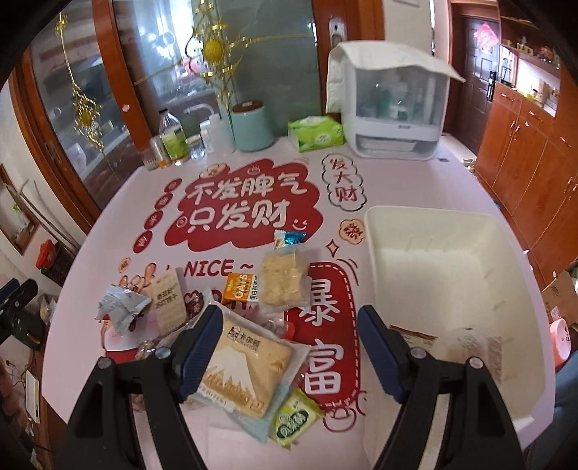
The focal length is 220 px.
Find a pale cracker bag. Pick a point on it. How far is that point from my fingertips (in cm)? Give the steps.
Where the fingertips would meet: pixel (291, 309), depth ≈ 12.9 cm
Pale cracker bag: pixel (283, 278), depth ≈ 25.6 cm
Ahead = object depth - fingertip depth = 25.6 - 12.9 = 12.7 cm
Right of the fingertips ≈ -0.8 cm
Down from the fingertips ≈ -0.2 cm
Distance = sqrt(ahead^2 + right^2 + down^2) = sqrt(12.7^2 + (-0.8)^2 + (-0.2)^2) = 12.7 cm
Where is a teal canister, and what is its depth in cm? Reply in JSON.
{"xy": [251, 125], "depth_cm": 49.7}
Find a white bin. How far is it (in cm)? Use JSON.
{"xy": [448, 231], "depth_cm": 26.8}
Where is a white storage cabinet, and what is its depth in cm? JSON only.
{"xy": [392, 105], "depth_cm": 37.2}
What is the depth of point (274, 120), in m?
0.595
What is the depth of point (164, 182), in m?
0.540
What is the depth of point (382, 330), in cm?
8.8
